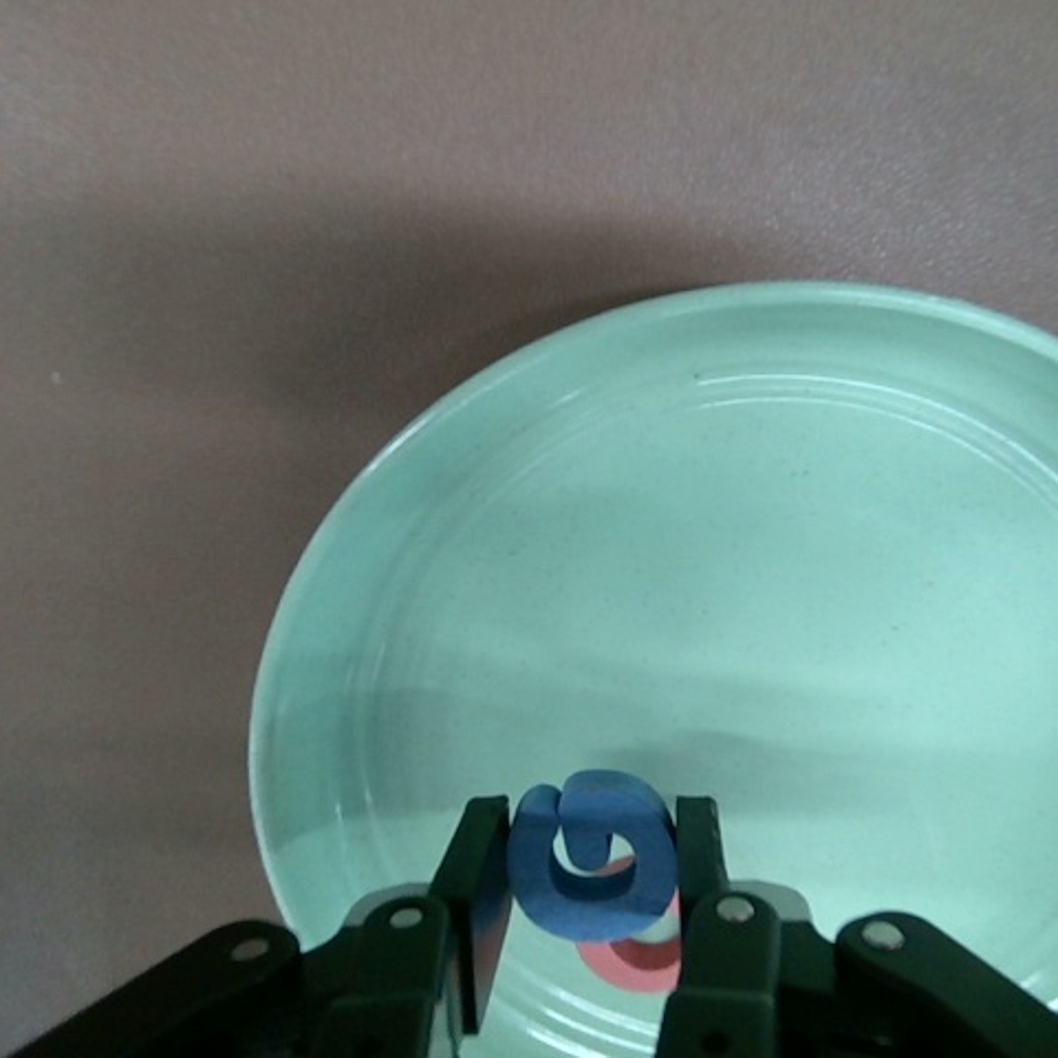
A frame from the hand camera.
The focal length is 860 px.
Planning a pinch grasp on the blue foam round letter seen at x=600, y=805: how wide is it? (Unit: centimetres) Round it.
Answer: Just about 3 cm.
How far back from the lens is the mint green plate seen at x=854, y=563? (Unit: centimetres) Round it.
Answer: It's about 17 cm away.
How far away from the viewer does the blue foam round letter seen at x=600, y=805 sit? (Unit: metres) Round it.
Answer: Close to 0.14 m.
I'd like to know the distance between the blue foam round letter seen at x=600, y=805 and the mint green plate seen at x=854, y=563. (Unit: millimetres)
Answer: Roughly 67 mm.
